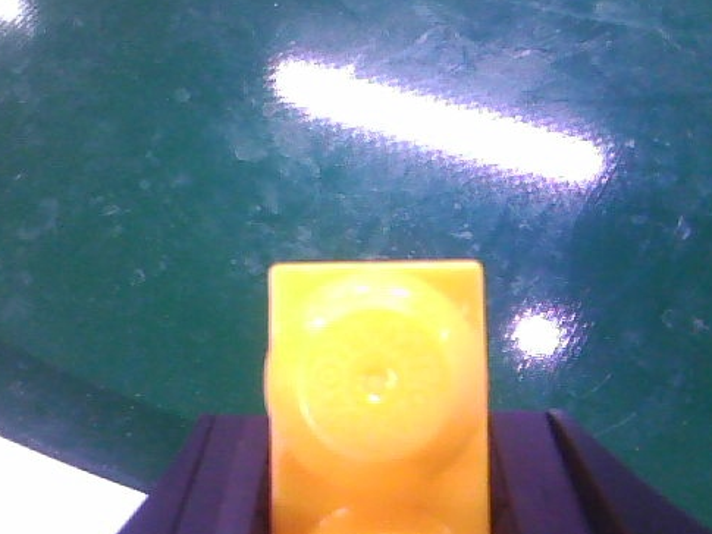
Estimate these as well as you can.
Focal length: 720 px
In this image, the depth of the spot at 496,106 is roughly 34.2 cm.
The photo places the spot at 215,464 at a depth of 9.8 cm.
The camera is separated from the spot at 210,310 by 30.0 cm.
